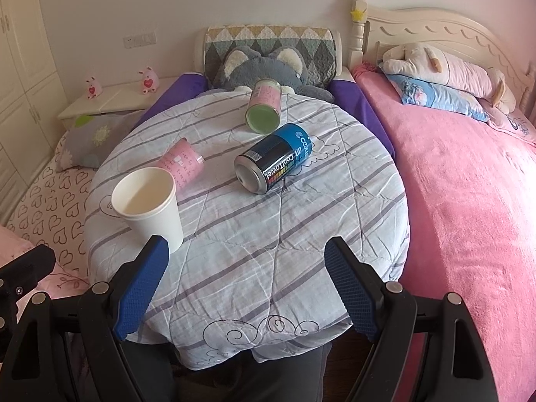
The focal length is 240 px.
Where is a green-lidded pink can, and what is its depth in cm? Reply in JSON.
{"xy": [264, 103], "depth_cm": 41.0}
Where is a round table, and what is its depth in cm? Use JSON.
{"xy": [289, 260], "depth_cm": 25.7}
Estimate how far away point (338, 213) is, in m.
0.298
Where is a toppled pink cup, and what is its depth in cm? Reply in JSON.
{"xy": [182, 160], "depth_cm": 31.8}
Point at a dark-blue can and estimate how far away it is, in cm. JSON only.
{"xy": [273, 160], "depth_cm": 31.2}
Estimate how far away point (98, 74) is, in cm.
141.1
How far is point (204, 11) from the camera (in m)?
1.088
